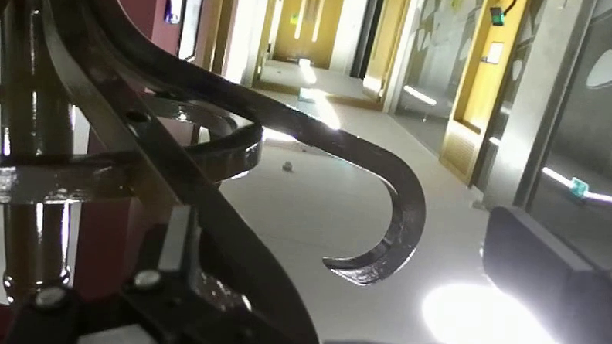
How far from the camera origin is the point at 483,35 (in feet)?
19.967

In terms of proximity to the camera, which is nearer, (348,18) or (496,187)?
(496,187)

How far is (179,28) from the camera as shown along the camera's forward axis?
202.0 centimetres

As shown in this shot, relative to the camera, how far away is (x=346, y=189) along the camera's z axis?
4.734 meters

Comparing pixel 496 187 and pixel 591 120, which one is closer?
pixel 591 120

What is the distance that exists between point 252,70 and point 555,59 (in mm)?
4219

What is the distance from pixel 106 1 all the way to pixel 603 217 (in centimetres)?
454.1

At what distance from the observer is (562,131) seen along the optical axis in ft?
15.137

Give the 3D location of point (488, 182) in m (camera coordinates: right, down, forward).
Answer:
(1.667, 0.096, 5.165)

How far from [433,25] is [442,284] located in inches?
216.14

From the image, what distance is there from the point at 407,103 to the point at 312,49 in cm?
163.8

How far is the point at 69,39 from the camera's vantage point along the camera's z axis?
275 millimetres

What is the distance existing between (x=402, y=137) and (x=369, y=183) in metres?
2.402

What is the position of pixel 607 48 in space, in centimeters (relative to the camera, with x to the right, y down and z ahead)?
(226.8, -94.6, 433.5)

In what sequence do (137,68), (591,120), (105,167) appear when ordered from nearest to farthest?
1. (105,167)
2. (137,68)
3. (591,120)

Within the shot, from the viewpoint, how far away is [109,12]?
0.991 ft

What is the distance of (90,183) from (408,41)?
26.577 ft

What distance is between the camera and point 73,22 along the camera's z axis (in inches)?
11.03

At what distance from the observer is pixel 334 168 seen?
5309 mm

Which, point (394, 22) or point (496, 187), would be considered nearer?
point (496, 187)

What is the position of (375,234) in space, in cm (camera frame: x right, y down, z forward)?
(47.7, 44.3, 386.3)

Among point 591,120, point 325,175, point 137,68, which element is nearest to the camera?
point 137,68

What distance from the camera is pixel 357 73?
8028 millimetres
